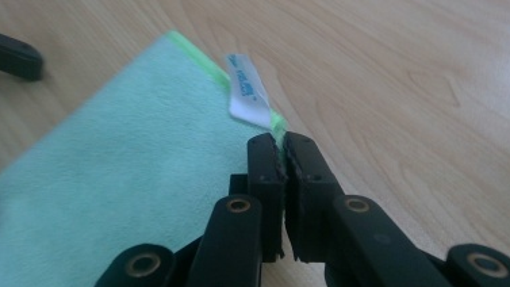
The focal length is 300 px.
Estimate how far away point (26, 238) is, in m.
0.121
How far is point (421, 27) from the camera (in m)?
0.182
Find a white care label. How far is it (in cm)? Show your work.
Pixel: (249, 108)
Edges: (231, 92), (264, 90)
Apparent size = √((264 - 231)² + (92 - 90)²) = 33 px
Physical size ≈ 1.9 cm
Distance from the camera = focal length × physical size / apparent size = 300 × 1.9 / 33 = 17.3 cm
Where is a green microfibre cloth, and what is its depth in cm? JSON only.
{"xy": [117, 186], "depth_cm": 13.4}
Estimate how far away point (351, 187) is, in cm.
14.3
